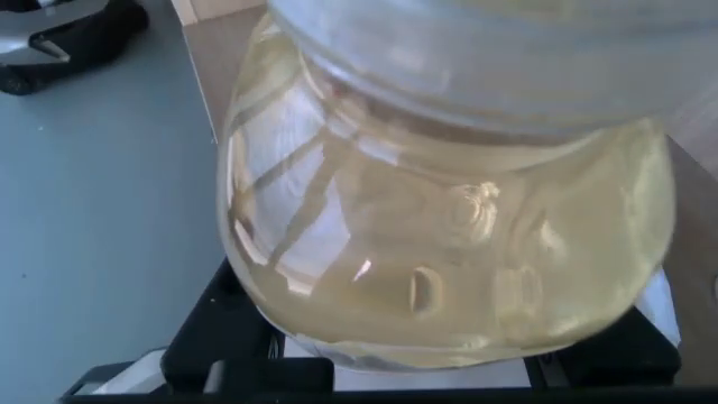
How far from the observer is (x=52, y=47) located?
1.232m

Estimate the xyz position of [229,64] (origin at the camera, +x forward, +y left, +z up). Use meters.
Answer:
(0.470, 0.167, 0.176)

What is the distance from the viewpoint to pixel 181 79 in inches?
56.33

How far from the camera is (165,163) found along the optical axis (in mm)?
1213

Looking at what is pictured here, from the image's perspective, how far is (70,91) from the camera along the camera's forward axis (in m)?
1.365

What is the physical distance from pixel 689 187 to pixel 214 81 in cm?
54.9

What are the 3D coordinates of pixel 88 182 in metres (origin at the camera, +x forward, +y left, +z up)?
(1.157, 0.865, 0.058)

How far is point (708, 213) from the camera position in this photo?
375 millimetres

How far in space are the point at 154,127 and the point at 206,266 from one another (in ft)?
1.969

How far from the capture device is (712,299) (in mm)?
341

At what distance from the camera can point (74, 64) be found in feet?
4.388

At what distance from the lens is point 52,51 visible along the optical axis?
1235 mm

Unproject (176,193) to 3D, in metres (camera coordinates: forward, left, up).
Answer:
(1.153, 0.576, 0.022)

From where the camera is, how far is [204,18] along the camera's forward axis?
507 mm
